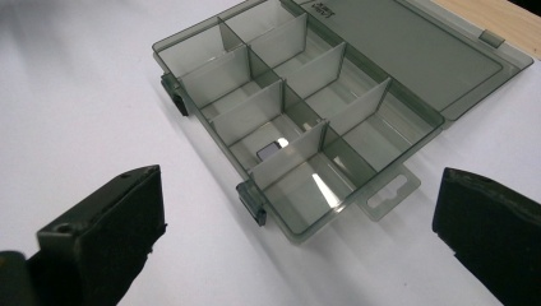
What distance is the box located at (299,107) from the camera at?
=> 0.209m
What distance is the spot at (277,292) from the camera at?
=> 0.175m
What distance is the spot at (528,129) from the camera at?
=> 0.222m
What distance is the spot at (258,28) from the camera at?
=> 0.277m
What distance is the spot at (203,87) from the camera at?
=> 0.231m
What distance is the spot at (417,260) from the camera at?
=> 0.180m
